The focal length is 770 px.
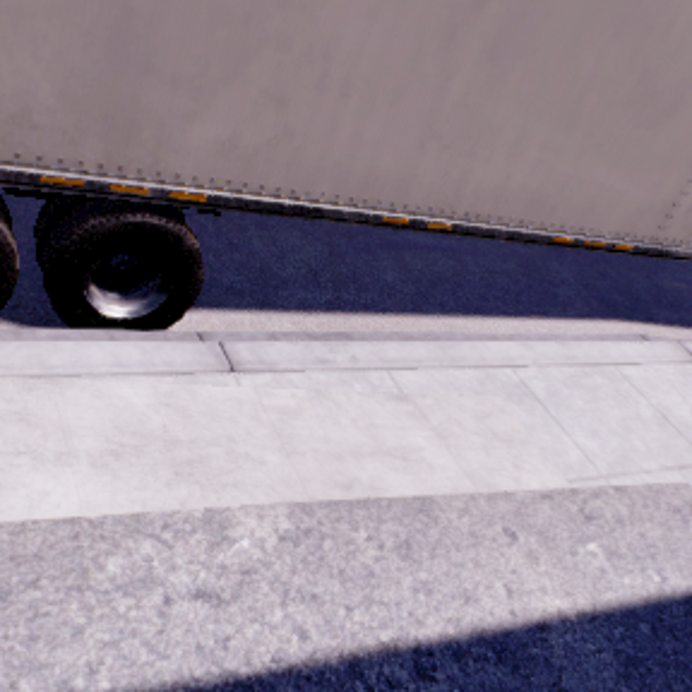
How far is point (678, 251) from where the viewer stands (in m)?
7.69

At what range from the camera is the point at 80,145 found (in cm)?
455

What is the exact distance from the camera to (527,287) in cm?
859

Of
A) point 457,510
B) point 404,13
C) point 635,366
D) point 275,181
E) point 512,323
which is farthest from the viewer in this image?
point 512,323

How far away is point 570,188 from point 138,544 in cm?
474

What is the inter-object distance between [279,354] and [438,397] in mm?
1213

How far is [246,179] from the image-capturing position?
17.0 feet

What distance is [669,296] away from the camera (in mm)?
10191

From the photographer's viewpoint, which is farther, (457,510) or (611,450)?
(611,450)

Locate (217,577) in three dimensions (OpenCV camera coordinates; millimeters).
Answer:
(-585, 1051, 3413)

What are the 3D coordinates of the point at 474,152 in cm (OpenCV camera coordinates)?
(95, -144, 585)

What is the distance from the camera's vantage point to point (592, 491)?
5312 mm

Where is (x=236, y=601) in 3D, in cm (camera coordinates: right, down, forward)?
(-49, 114, 335)

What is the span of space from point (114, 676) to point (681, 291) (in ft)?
31.7

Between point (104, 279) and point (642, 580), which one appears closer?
point (642, 580)

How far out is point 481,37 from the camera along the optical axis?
5245 mm

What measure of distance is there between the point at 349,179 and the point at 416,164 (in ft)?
1.76

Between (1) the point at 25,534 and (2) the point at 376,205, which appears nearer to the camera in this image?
(1) the point at 25,534

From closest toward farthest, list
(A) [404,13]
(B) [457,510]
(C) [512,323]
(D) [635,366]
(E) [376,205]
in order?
(B) [457,510] < (A) [404,13] < (E) [376,205] < (D) [635,366] < (C) [512,323]

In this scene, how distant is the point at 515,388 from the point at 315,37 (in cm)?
310

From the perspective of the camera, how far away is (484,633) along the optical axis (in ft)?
12.5

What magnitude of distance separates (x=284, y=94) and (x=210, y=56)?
0.55m

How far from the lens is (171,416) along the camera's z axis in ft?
14.1
